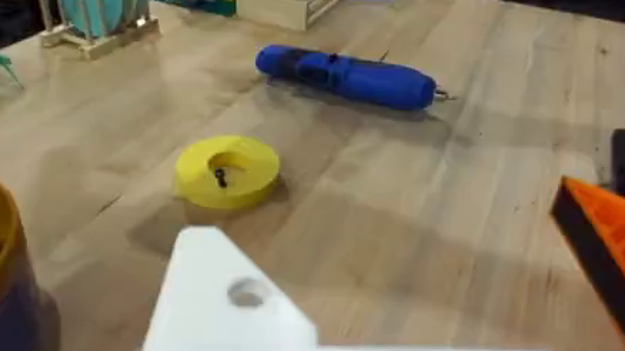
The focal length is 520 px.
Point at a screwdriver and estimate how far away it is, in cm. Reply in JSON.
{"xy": [390, 84], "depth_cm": 54.7}
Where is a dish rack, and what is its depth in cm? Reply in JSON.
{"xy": [94, 46], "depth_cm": 63.2}
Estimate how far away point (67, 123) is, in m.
0.52
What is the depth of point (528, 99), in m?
0.60
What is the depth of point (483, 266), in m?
0.39
